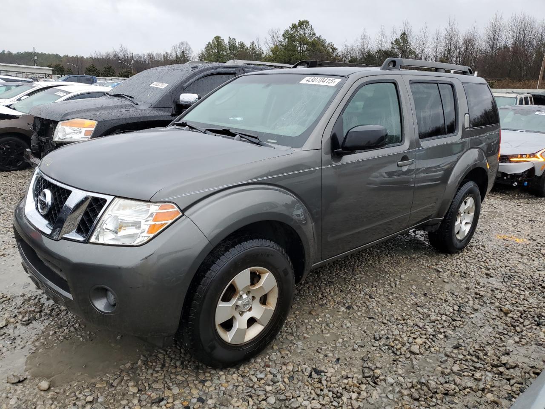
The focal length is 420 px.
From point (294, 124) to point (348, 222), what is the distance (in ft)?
2.70

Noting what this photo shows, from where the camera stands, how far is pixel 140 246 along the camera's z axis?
2111 millimetres

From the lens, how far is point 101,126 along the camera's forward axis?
524 cm

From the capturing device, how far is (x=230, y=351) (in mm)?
2529

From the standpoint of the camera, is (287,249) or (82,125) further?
(82,125)

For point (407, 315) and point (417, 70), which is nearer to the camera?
point (407, 315)

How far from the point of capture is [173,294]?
7.13 feet

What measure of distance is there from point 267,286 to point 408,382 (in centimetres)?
105

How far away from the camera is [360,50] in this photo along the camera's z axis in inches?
2112

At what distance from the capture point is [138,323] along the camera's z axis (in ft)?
7.15

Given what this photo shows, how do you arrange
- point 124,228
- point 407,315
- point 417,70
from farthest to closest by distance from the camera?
point 417,70, point 407,315, point 124,228

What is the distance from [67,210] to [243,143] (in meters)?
1.16

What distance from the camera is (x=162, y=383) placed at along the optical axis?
250 cm

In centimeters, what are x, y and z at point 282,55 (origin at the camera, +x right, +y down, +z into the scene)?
(146, -2079, 5894)

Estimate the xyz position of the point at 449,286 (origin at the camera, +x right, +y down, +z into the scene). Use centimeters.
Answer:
(165, 76, 393)

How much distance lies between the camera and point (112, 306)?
220 centimetres

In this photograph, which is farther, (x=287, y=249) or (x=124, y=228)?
(x=287, y=249)

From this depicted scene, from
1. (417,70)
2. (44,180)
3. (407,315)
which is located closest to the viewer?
(44,180)

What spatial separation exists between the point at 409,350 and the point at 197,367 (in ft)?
4.73

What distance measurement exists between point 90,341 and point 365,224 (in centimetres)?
215

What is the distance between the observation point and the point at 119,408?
89.9 inches

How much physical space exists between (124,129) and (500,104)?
1088cm

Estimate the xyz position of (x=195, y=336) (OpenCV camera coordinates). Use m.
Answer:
(-0.43, 0.73, 2.33)
